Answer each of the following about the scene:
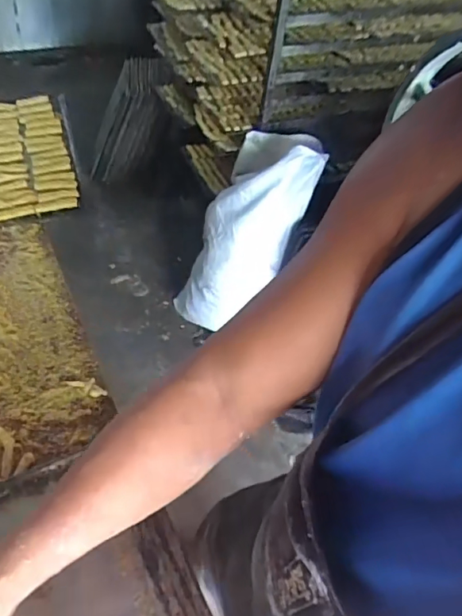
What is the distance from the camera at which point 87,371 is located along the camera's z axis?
648mm

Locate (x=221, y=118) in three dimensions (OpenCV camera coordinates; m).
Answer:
(-0.033, -0.568, 1.584)

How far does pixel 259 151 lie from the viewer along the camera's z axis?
1552mm

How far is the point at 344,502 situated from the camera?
0.308m

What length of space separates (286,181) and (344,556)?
4.083ft

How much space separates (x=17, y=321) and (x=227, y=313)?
3.342 feet

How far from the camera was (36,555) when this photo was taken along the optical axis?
34.0cm

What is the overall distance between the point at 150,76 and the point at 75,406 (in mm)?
1918

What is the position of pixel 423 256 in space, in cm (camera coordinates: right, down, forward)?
(9.4, -2.4, 25.8)

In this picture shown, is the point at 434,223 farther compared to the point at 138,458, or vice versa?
the point at 138,458

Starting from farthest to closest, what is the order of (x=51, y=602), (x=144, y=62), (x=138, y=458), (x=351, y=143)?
1. (x=144, y=62)
2. (x=351, y=143)
3. (x=51, y=602)
4. (x=138, y=458)

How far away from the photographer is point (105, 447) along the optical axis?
0.368 m

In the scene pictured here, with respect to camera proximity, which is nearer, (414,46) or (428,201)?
(428,201)

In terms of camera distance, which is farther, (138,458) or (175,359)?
(175,359)

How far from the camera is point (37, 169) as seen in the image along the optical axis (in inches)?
36.95

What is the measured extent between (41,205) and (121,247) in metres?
1.190

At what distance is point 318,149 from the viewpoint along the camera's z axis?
1.422 metres

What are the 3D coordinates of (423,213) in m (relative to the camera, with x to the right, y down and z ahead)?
(0.096, -0.046, 0.264)

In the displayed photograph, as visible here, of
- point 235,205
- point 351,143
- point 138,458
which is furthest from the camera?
point 351,143

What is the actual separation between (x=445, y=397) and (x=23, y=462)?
0.470 meters

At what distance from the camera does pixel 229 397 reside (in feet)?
1.207

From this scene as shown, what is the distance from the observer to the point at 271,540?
39.3 centimetres

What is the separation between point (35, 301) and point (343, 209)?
53.9 centimetres
